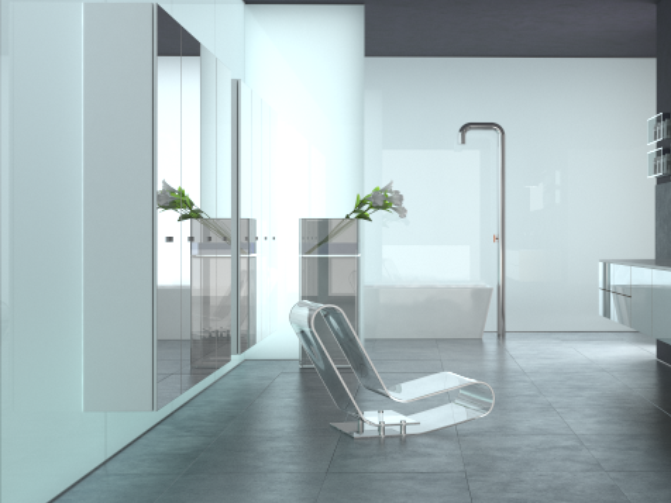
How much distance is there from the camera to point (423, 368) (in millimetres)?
12376

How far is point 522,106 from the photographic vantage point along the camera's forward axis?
55.7 feet

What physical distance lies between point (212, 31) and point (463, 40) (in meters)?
5.23

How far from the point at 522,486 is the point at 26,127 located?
3.05 metres

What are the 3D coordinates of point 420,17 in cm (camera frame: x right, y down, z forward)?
(97, -265, 1407)

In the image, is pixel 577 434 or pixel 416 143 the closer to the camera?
pixel 577 434

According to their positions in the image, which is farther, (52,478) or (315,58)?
(315,58)

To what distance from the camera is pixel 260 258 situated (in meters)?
11.4

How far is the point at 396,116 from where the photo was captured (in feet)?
56.0

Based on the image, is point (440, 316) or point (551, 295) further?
point (551, 295)

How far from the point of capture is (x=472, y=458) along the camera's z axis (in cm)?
732

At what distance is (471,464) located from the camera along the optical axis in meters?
7.14

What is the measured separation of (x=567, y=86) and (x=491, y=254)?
253 cm

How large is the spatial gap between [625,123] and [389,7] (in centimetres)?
487

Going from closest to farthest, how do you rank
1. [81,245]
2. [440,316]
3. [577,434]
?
1. [81,245]
2. [577,434]
3. [440,316]

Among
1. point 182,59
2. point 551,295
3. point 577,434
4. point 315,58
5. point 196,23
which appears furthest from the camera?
point 551,295

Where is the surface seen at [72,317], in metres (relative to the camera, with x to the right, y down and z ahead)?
(-1.37, 0.35, 6.71)

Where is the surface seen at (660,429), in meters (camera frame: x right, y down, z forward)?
(2.20, 1.21, 8.33)

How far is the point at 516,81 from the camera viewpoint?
17.0 m

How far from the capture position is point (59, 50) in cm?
646

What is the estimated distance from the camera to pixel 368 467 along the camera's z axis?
7096mm

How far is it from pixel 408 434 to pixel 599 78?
32.6ft

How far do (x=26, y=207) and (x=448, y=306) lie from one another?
10.4 m
